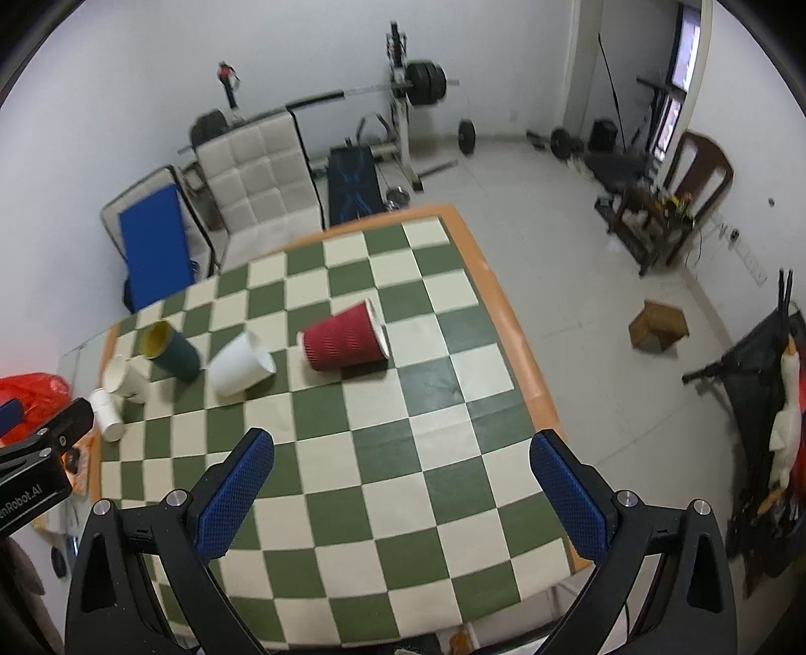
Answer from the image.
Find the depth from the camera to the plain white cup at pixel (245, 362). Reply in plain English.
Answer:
Estimated at 385 millimeters.
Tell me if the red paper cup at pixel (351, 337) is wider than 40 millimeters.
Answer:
yes
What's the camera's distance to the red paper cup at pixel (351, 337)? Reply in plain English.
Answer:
That's 387 millimeters.
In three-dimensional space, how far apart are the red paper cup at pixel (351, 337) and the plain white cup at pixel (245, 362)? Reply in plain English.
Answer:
Just about 154 millimeters.
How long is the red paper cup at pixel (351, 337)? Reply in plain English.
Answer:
It measures roughly 107 millimeters.
